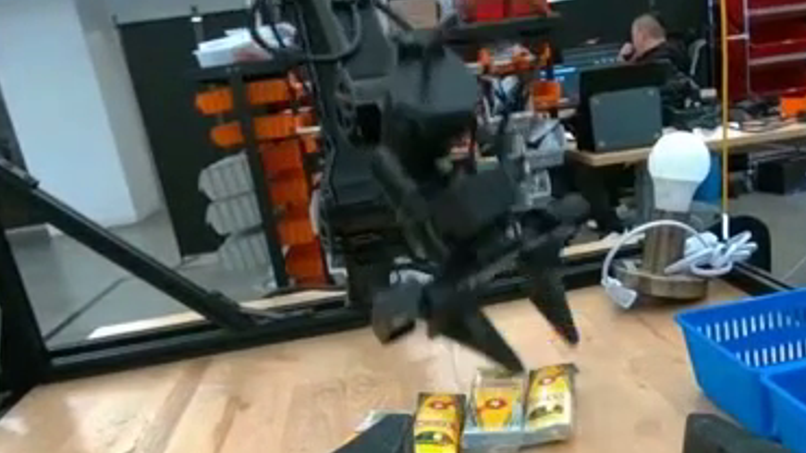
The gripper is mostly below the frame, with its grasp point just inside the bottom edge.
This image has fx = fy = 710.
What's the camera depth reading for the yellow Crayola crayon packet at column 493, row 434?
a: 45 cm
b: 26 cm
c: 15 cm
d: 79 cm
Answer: a
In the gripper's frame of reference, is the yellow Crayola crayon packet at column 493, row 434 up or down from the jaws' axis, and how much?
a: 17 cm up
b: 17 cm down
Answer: b
